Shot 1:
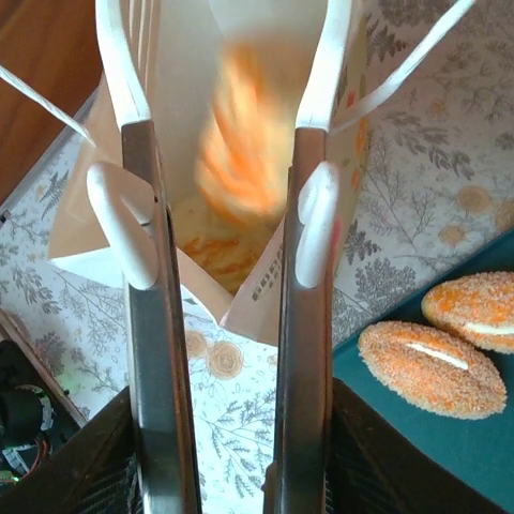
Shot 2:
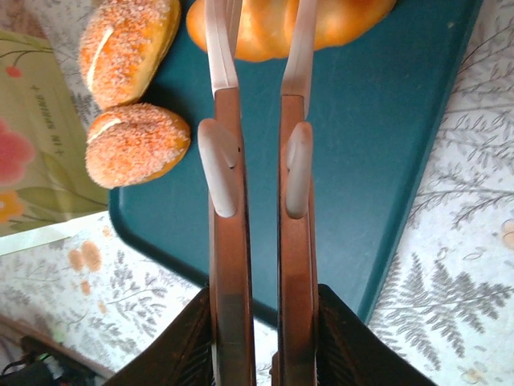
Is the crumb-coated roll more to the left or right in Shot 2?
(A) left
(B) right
(A)
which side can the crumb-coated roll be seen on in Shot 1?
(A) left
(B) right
(B)
